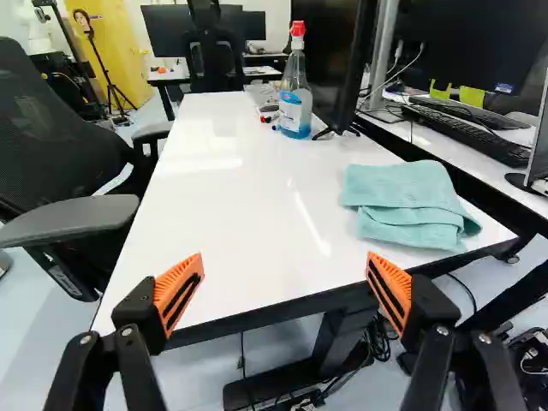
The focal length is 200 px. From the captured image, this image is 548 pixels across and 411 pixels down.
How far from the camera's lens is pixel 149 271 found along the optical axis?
24.9 centimetres

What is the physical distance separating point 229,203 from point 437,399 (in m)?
0.335

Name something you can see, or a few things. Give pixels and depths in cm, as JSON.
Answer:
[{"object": "black flat-screen monitor", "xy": [333, 56], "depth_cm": 49.4}, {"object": "glossy white rectangular table", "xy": [223, 189], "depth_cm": 39.3}, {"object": "black keyboard", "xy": [467, 128], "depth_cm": 59.1}]

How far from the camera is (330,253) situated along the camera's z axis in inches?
10.98

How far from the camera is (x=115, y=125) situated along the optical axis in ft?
9.541

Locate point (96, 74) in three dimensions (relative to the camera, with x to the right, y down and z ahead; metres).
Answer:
(-3.222, -2.423, 3.463)

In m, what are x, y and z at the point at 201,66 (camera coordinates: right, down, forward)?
(-0.562, -1.040, 1.432)

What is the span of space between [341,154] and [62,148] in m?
0.760

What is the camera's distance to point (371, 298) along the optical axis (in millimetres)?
284

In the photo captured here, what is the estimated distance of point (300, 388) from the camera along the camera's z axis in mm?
733

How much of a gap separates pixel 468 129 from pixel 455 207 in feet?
1.554

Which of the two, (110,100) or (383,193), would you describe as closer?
(383,193)

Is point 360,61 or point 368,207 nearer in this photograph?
point 368,207

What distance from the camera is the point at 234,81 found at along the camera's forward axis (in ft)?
4.948

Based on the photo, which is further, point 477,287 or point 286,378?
point 477,287

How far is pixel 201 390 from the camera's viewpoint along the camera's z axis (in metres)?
0.740

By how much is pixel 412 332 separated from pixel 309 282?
0.443 ft

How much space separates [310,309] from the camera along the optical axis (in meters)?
0.250
